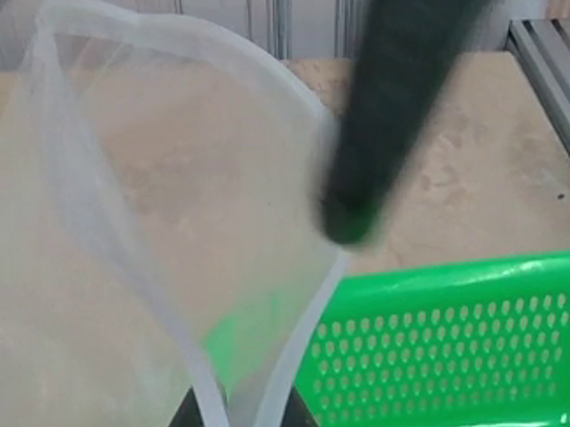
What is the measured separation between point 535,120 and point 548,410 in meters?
0.30

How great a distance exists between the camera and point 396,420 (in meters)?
0.39

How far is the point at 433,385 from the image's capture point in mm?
379

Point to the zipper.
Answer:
[134,260]

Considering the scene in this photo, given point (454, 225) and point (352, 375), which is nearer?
point (352, 375)

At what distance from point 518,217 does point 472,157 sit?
0.243 ft

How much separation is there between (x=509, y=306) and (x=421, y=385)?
0.06m

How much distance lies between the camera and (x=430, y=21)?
0.208ft

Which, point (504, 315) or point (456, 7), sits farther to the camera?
point (504, 315)

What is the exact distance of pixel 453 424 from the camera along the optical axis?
1.288 ft

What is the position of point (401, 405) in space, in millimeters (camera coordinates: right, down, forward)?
(62, 103, 383)

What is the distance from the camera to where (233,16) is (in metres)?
0.73

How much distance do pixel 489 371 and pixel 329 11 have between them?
467 millimetres

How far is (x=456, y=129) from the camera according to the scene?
60.7cm

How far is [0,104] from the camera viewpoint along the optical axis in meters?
0.65

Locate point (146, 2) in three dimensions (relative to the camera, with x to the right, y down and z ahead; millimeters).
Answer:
(-149, -228, 718)

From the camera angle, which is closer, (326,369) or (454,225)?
(326,369)

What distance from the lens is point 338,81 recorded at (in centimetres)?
66.0
